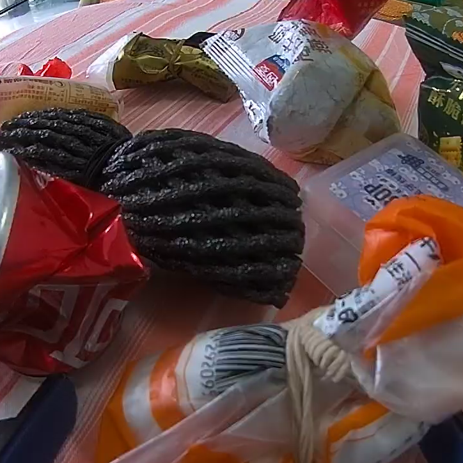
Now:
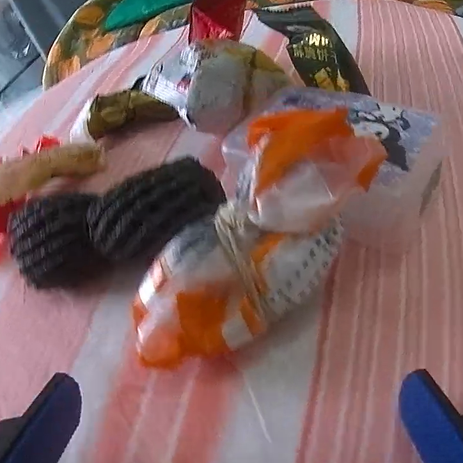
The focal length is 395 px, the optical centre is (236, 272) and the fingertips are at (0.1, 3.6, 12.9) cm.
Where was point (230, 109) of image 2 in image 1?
[318, 130]
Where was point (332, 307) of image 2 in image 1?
out of view
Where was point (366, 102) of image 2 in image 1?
out of view
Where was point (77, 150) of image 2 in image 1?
[88, 94]
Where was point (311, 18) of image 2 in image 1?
out of view
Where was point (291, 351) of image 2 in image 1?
out of view
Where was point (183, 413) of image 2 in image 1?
out of view
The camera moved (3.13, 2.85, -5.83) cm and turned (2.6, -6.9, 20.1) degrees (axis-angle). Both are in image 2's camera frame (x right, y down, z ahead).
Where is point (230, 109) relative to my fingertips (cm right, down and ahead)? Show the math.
In image 1: (318, 130)
Lens distortion: large, but it has little effect on this depth
Without the rotation = (318, 130) rotated by (-2.6, 6.9, -20.1) degrees = (314, 119)
Parallax in x = 314 − 230 = 84 px
Pixels from centre = 314 − 236 = 78 px
Depth = (focal length × move right − pixels from centre × move ahead) ÷ parallax = (395 × 3.13 − 78 × (-5.83)) ÷ 84 = (1236.35 − (-454.74)) ÷ 84 = 1691.09 ÷ 84 = 20.1 cm
Right of the camera ≈ -0.3 cm
Down from the camera ≈ -8.9 cm
Offset = (right, down, depth) − fingertips = (-0.3, -8.9, 20.1) − (0.1, 3.6, 12.9) = (-0.4, -12.5, 7.2) cm
Would the fingertips close on that exact spot? no
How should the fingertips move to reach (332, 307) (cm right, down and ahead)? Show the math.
In image 1: out of view, so can't triangulate
Depth by eye ≈ 14.5 cm
Right of the camera = (x − centre x) × depth ÷ focal length = (332 − 236) × 14.5 ÷ 395 = 3.5 cm
Down from the camera = (y − centre y) × depth ÷ focal length = (307 − 272) × 14.5 ÷ 395 = 1.3 cm
Offset = (right, down, depth) − fingertips = (3.5, 1.3, 14.5) − (0.1, 3.6, 12.9) = (3.4, -2.3, 1.6) cm
Would the fingertips close on that exact spot? no
